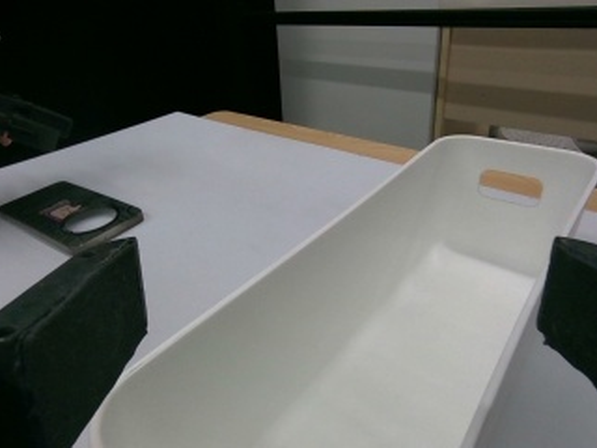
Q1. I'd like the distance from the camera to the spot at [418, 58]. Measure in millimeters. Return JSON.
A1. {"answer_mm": 1439}

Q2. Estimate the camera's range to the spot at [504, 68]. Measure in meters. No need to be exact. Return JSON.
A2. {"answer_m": 1.29}

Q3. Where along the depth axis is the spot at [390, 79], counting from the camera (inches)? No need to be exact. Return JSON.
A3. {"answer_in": 60}

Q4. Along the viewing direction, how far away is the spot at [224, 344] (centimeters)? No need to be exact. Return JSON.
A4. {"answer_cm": 16}

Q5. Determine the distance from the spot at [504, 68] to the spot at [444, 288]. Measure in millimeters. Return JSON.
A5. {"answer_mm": 1275}

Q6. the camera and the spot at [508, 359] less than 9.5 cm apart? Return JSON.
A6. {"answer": false}

